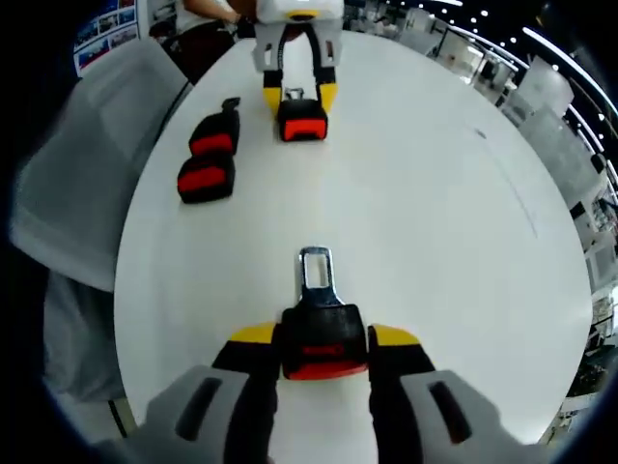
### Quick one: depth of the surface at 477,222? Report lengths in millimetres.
187 mm

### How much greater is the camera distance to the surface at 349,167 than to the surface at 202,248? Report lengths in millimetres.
49 mm

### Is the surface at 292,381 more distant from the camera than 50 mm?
yep

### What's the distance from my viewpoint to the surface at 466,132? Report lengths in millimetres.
291 mm

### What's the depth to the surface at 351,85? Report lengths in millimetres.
305 mm

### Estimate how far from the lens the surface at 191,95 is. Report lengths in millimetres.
276 mm

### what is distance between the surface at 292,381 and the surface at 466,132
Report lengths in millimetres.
484 mm

